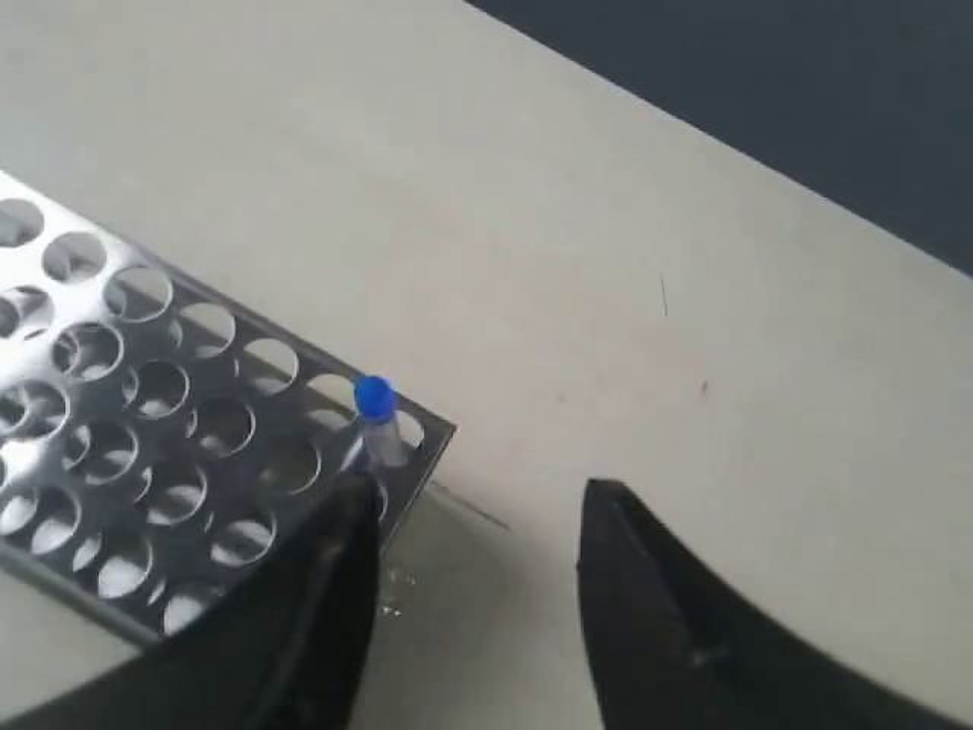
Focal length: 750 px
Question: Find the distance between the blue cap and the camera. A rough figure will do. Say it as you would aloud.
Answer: twenty-three centimetres

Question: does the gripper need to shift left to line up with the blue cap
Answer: yes

